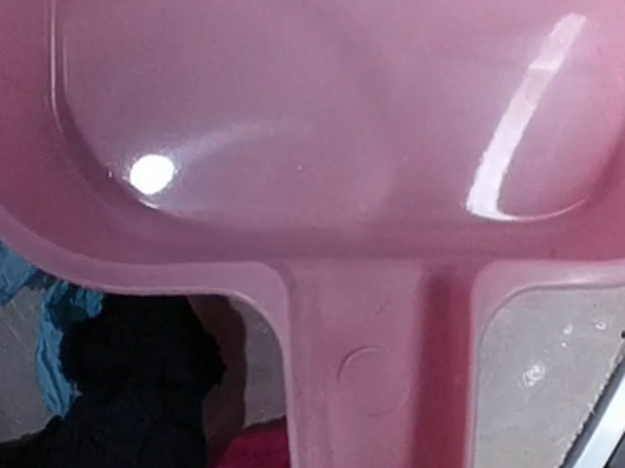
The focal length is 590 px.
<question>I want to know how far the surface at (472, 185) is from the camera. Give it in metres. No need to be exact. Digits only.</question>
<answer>0.12</answer>
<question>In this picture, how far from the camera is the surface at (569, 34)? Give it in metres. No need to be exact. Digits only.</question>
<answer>0.12</answer>
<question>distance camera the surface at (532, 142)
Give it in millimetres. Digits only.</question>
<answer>118</answer>
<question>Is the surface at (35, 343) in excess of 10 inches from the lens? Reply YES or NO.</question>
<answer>NO</answer>
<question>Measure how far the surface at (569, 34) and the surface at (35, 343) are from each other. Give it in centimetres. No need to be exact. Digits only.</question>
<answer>14</answer>
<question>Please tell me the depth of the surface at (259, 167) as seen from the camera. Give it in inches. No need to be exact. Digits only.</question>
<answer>5</answer>
